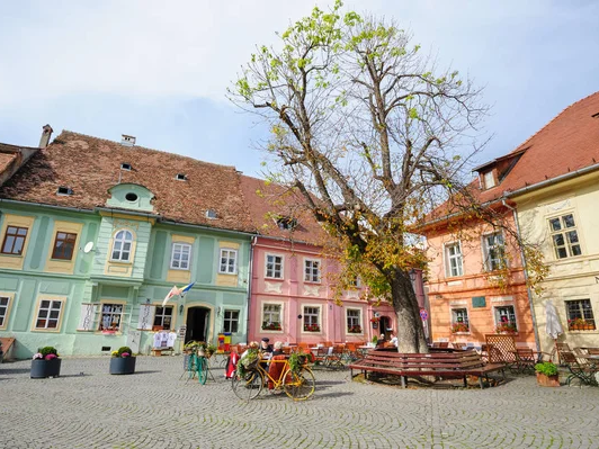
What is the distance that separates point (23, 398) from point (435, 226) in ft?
59.7

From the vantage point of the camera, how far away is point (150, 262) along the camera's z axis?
19.6 metres

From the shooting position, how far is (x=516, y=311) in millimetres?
15627

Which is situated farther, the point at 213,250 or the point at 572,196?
the point at 213,250

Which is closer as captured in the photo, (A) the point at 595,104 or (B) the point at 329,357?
(B) the point at 329,357

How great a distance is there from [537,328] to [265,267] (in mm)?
14122

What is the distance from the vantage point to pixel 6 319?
1644 centimetres

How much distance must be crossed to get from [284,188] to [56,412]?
28.0 feet

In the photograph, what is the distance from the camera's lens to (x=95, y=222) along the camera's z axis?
18957mm

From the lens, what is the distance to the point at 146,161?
24661 mm

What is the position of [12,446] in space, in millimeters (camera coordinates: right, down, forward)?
(-3951, 3057, 4852)

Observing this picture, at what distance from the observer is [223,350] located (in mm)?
19522

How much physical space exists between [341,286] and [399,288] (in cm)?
233

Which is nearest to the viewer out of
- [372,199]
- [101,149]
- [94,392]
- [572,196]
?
[94,392]

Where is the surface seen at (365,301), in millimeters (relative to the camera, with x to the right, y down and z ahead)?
(4533, 5301, 25221)

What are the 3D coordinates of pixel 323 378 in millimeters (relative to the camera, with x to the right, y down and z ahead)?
(761, 4919, 11572)

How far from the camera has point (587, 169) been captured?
1321cm

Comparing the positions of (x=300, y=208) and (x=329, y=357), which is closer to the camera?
(x=300, y=208)

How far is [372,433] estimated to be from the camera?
5.74 metres

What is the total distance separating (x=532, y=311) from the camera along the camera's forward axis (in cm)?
1501

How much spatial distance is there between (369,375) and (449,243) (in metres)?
10.0

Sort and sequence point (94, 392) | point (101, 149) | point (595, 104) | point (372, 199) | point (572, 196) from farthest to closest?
point (101, 149) → point (595, 104) → point (572, 196) → point (372, 199) → point (94, 392)

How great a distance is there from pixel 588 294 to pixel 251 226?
54.6 ft
